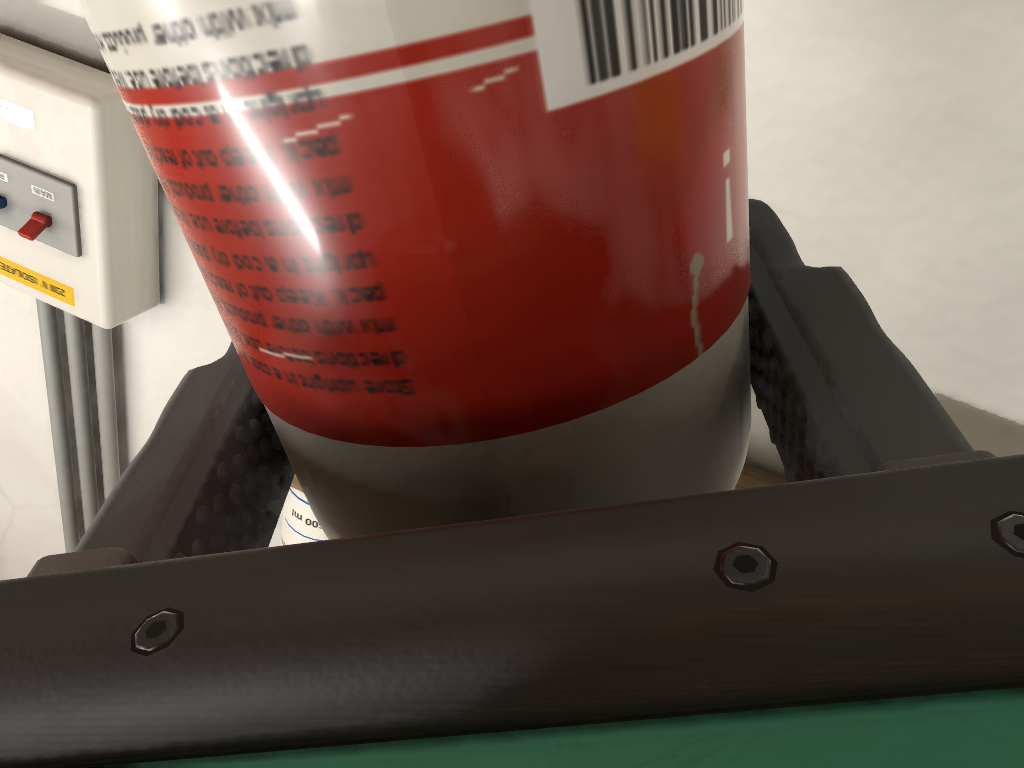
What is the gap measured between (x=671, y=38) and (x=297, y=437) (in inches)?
2.67

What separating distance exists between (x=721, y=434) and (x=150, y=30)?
84mm

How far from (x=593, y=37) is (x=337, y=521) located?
0.074 metres

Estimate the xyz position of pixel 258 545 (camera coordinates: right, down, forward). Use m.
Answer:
(-0.039, 0.025, 0.115)

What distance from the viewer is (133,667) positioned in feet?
0.206

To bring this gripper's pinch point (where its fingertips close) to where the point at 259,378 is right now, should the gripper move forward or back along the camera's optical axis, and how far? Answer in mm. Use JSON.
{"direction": "back", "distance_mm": 51}

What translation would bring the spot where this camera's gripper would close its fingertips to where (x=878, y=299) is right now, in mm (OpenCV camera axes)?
(283, -45, 424)

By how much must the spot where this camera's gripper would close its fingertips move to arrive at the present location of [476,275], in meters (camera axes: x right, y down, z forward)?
(-0.004, 0.009, -0.074)

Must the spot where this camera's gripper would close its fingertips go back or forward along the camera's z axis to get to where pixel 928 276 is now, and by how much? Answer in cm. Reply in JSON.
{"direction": "forward", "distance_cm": 40.5}

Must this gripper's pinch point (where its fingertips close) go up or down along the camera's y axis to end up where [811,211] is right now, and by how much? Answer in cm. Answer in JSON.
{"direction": "up", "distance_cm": 11.0}

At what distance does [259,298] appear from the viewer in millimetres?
87

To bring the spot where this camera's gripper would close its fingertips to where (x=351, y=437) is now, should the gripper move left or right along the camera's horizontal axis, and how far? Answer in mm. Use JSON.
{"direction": "left", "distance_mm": 20}

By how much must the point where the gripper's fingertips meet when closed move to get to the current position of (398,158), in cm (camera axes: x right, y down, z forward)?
(-1.1, -0.1, -8.1)

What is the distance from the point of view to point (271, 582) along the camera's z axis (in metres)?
0.067

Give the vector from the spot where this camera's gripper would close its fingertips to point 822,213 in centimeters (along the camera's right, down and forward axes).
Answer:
(23.4, -10.8, 41.0)

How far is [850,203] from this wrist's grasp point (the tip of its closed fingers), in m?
0.486

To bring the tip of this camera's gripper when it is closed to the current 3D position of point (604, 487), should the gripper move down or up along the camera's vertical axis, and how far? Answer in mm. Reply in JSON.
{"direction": "down", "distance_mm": 33}

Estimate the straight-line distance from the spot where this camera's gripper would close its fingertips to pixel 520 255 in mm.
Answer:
75

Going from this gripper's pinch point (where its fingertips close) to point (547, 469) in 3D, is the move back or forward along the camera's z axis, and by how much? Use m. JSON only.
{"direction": "back", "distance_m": 0.059}

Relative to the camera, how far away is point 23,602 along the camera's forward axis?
72 millimetres
